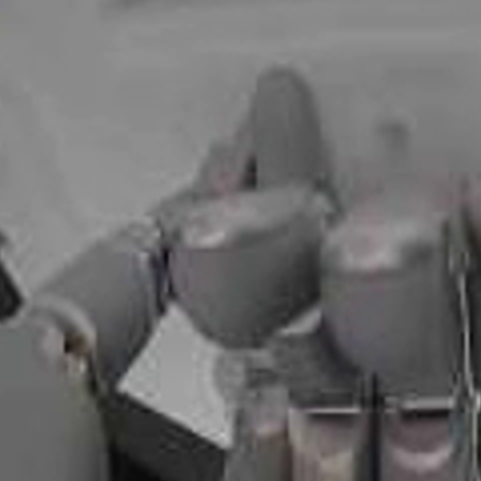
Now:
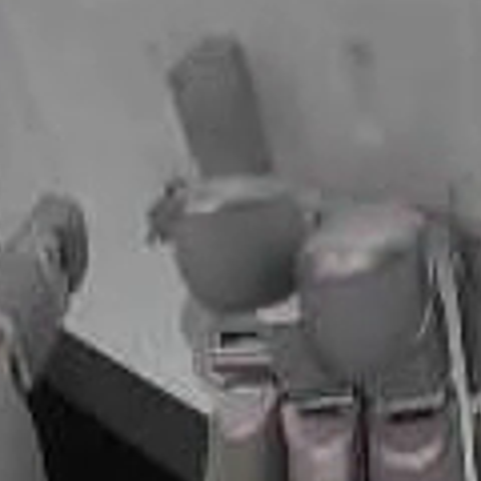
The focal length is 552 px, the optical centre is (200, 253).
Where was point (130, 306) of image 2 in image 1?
[162, 359]
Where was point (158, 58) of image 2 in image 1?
[189, 127]
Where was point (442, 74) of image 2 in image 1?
out of view
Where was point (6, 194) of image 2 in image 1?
[34, 256]
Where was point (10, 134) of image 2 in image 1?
[34, 201]
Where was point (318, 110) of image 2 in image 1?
[354, 186]
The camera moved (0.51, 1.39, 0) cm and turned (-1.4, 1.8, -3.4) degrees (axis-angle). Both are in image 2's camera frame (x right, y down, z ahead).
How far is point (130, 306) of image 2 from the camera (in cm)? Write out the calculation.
In image 1: (162, 359)
Lens distortion: too large to triangulate
Depth ≈ 29.3 cm
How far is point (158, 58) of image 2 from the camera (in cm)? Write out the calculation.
In image 1: (189, 127)
Lens distortion: too large to triangulate
Depth ≈ 15.8 cm
